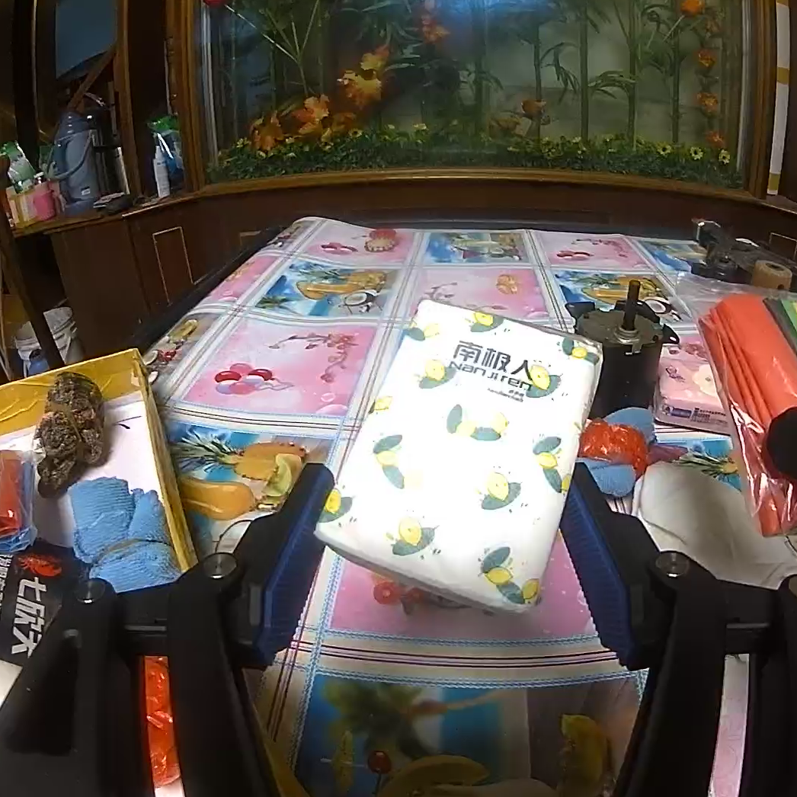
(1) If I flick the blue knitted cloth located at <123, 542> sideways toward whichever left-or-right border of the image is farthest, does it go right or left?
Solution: right
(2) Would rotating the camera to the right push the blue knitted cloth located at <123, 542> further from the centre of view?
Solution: yes
